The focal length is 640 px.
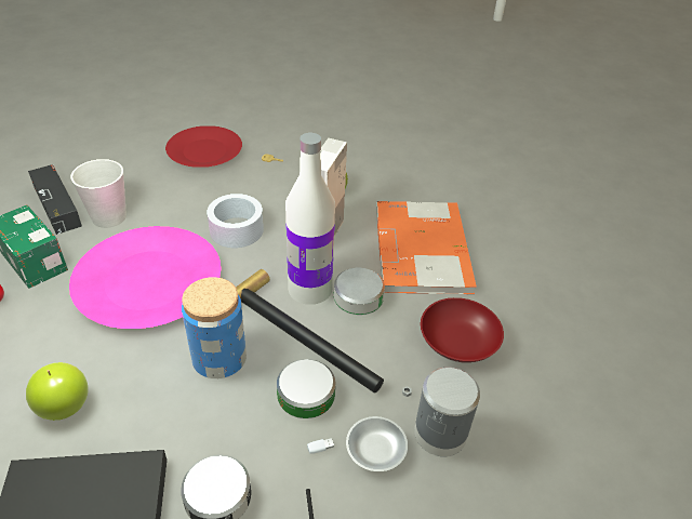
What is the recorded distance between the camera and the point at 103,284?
42.52 inches

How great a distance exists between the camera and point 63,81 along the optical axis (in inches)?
62.76

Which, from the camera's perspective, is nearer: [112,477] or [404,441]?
[112,477]

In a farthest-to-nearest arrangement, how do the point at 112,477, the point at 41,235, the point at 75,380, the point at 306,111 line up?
the point at 306,111
the point at 41,235
the point at 75,380
the point at 112,477

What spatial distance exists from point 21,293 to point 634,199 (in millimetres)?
1186

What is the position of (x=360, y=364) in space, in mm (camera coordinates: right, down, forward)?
(22, 158, 953)

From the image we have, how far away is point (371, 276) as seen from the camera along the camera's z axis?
1077 millimetres

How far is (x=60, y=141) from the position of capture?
140.0 centimetres

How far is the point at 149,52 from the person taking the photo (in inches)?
68.12

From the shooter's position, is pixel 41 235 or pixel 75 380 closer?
pixel 75 380

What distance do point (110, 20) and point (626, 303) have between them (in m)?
1.61

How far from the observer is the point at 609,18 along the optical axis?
2029mm

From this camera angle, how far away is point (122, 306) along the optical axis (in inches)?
41.21

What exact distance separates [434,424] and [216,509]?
291mm

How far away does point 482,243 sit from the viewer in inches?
47.39

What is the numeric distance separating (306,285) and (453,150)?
57.5 centimetres

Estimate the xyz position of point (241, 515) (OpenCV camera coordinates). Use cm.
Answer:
(-13.1, 32.0, 79.7)

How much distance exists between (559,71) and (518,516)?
4.275 ft

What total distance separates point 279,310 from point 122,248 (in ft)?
1.08

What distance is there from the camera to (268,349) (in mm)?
998

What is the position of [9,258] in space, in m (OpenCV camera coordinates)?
(-0.575, -0.001, 1.087)

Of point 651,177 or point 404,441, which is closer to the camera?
point 404,441

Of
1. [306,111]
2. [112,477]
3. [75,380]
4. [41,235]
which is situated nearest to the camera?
[112,477]
